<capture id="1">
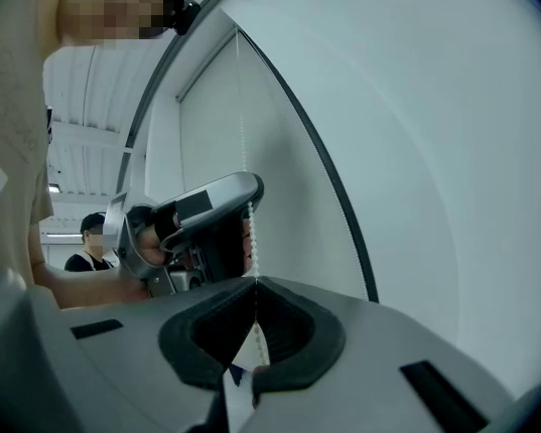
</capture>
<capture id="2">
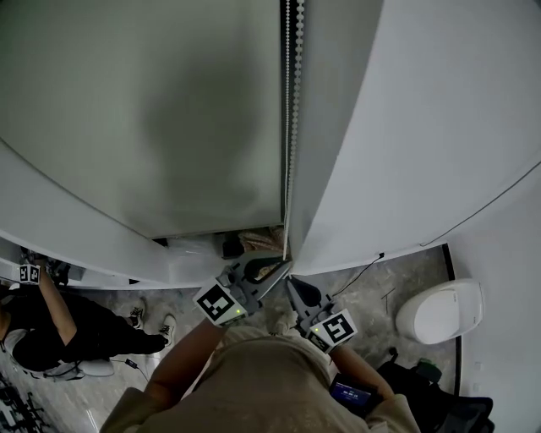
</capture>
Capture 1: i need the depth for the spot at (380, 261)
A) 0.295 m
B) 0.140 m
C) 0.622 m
A
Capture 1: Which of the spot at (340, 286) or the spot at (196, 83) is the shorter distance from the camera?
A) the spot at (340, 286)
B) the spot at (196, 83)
A
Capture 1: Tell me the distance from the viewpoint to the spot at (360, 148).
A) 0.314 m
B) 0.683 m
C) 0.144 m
A
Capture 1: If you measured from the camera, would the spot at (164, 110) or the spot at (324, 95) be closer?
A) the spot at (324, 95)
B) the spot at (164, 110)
A
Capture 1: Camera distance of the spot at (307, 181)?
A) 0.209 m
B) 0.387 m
B
